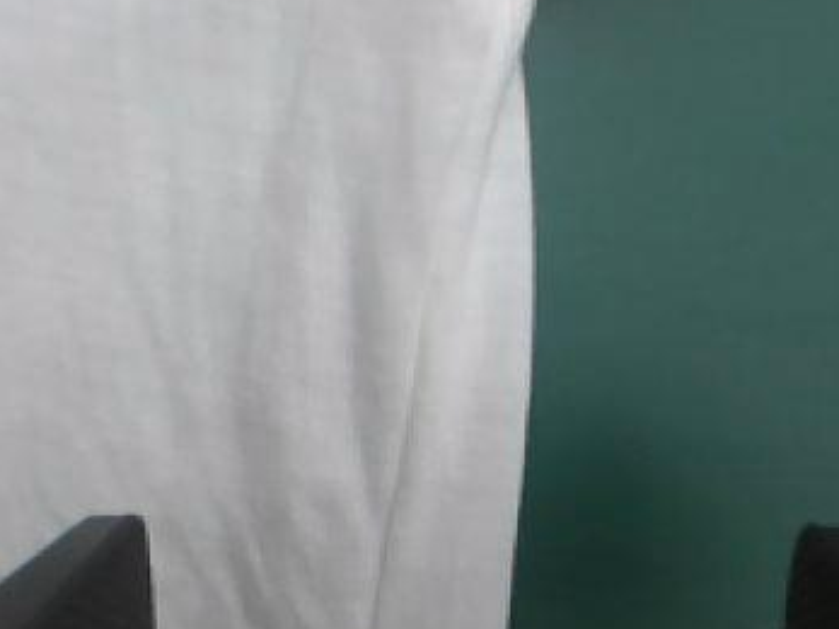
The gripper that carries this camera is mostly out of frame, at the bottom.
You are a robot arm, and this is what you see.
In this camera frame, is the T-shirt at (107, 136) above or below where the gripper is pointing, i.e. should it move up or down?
The answer is up.
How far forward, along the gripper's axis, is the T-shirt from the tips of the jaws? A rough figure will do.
56 mm in the pointing direction.
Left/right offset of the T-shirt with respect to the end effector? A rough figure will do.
It's 49 mm to the left.
